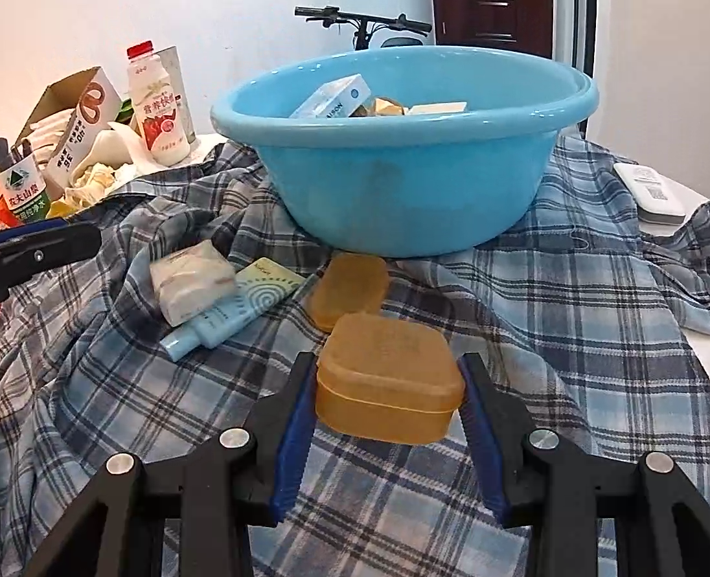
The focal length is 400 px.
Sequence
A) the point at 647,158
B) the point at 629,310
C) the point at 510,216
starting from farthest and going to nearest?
the point at 647,158, the point at 510,216, the point at 629,310

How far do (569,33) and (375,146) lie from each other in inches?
127.51

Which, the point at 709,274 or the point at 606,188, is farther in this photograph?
the point at 606,188

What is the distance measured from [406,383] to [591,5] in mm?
2547

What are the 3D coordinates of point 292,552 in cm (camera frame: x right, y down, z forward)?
(-3.1, 12.2, 15.3)

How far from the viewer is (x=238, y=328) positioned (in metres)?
0.25

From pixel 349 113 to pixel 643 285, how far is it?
10.48 inches

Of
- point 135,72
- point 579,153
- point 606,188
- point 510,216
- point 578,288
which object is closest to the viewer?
point 578,288

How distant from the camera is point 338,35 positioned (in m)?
1.74

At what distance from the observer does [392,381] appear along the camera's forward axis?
10.5cm

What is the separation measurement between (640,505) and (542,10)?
13.394 ft

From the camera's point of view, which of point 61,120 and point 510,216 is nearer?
point 510,216

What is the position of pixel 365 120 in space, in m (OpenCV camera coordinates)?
(0.004, -0.078, 0.173)

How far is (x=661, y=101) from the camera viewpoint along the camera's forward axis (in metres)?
1.00

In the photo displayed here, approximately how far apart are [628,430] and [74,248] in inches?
11.70

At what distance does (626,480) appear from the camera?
0.06 m

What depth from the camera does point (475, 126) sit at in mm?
167

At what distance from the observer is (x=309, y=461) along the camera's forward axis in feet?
0.62

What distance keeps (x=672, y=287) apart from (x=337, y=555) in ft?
0.86

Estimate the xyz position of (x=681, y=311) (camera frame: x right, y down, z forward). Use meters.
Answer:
(0.214, 0.020, 0.198)

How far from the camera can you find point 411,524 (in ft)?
0.51

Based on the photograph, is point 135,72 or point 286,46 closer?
point 135,72

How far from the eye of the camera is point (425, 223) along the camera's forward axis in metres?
0.24
